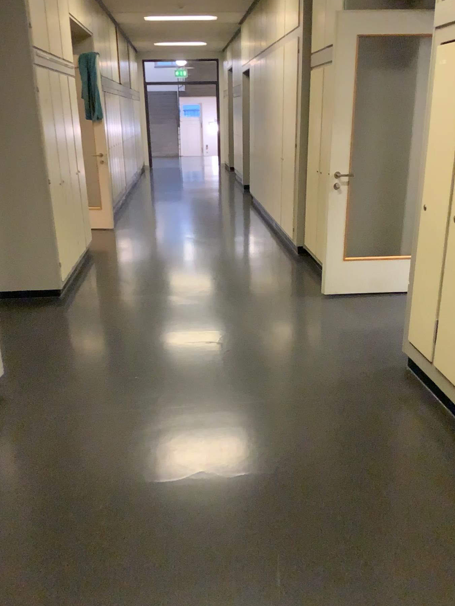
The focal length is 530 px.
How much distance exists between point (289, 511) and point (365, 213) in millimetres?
2995

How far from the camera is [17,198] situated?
14.0 ft

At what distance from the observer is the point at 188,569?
184 centimetres

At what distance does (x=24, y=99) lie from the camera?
13.1 ft

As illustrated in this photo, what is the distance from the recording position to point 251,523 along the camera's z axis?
6.69 ft

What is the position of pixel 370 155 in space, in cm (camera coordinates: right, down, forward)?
(117, -121, 434)

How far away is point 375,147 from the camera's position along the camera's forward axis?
14.3 ft

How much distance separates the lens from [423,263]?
112 inches

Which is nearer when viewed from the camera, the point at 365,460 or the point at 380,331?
the point at 365,460

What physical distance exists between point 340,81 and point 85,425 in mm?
3011

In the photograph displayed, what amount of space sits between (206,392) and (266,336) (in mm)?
844

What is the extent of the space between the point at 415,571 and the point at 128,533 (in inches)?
40.1

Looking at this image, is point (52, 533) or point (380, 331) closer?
point (52, 533)

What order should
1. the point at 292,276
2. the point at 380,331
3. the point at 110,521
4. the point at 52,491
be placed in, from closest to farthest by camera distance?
1. the point at 110,521
2. the point at 52,491
3. the point at 380,331
4. the point at 292,276

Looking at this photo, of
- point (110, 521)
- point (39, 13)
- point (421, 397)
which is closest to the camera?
point (110, 521)

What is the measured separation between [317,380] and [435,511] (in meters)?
1.10

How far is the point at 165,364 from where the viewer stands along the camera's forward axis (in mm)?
3318

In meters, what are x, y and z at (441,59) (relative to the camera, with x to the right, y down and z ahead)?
(1.02, -1.17, 2.54)

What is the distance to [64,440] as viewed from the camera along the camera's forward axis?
8.44 ft

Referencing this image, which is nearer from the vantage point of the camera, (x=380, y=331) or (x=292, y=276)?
(x=380, y=331)

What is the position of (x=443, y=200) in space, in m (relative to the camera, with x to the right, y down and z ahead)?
(1.07, -0.51, 2.65)

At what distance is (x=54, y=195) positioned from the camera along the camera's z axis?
15.2 ft

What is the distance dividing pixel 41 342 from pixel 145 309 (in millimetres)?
871
